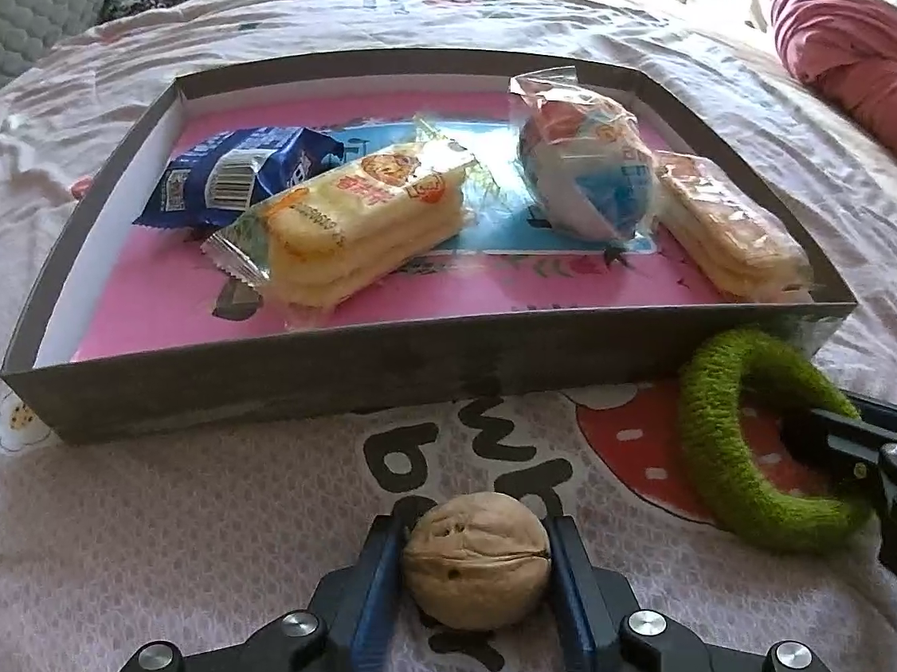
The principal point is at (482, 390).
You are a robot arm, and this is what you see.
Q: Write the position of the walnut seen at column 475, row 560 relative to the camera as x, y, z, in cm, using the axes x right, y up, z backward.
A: (-0.1, -3.3, -10.0)
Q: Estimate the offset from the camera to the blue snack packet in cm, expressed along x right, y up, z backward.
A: (-9.4, 8.8, -15.6)
